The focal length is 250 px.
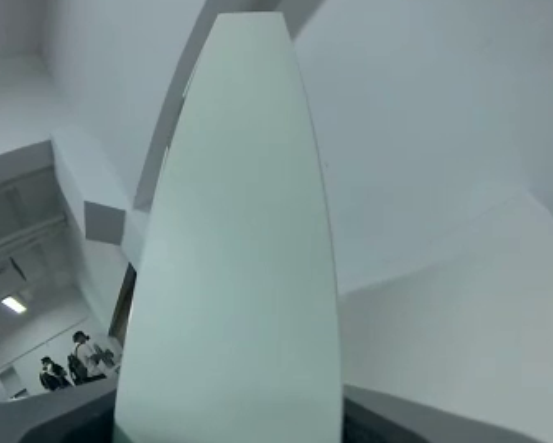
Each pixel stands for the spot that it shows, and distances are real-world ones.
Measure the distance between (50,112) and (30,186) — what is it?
5.678 feet

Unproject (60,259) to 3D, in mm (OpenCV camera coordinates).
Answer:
(-3918, 585, 3458)

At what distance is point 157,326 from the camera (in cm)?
6.6

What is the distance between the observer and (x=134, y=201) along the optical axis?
3.340 ft

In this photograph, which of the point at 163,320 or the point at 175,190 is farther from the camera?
the point at 175,190

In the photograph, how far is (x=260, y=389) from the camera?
2.55 inches

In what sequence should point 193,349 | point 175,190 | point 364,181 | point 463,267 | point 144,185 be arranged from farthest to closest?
1. point 144,185
2. point 364,181
3. point 463,267
4. point 175,190
5. point 193,349

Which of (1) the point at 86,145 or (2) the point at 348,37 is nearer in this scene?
(2) the point at 348,37

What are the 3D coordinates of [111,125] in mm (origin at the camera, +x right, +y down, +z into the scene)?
(-680, -431, 895)

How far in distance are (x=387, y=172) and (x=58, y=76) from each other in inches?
72.74

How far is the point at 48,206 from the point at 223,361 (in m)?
3.791

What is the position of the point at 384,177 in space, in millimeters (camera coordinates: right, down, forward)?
(248, -104, 568)

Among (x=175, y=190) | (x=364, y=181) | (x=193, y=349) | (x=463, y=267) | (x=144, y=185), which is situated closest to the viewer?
(x=193, y=349)

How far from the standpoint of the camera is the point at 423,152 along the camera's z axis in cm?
50.2

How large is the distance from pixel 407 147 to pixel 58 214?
3.762 metres

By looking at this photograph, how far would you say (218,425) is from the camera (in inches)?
2.28

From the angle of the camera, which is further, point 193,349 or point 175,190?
point 175,190

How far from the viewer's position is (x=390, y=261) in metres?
0.610

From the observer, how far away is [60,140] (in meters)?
0.982

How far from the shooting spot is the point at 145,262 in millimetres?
75

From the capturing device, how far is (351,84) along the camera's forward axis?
0.534m

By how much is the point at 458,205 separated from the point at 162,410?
614 mm
